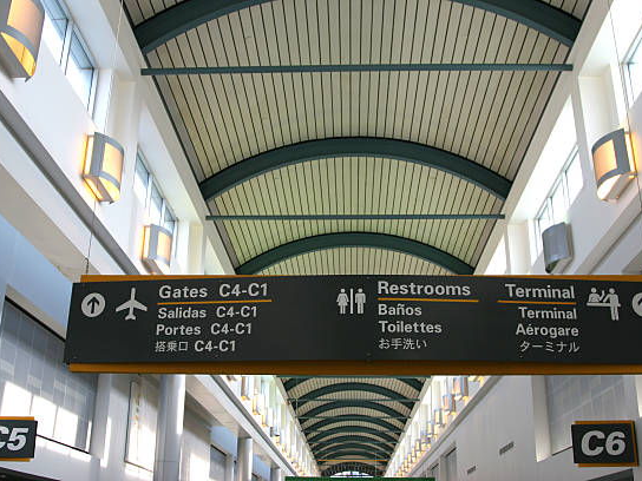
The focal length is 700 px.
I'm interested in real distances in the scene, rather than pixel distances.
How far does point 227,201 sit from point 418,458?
22615 millimetres

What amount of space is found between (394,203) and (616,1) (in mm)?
8456

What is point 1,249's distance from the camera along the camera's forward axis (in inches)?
344

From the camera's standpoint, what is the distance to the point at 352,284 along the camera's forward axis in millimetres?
6161

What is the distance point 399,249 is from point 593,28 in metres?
9.55

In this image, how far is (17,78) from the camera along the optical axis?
6726mm

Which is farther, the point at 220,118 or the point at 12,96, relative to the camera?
the point at 220,118

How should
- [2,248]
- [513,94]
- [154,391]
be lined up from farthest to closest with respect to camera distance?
[154,391] → [513,94] → [2,248]

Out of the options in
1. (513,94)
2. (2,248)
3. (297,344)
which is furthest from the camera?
(513,94)

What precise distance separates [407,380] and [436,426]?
364 cm

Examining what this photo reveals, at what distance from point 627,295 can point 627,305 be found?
104 millimetres

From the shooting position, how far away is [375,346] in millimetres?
5911

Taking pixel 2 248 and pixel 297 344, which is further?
pixel 2 248

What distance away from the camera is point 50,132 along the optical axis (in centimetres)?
757

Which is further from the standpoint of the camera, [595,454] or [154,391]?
[154,391]

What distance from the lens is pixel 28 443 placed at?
7967mm

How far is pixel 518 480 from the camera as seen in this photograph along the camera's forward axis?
1467 cm

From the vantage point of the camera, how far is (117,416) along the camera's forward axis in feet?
42.5

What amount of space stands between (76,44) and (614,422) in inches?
336

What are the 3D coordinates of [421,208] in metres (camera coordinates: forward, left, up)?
(16.85, -2.41, 0.78)

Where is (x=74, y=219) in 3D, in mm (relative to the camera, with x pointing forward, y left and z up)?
(8589, 3004, 252)

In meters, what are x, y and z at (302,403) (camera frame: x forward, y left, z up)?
(36.81, 0.96, -8.55)

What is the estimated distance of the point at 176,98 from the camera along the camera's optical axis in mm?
12425
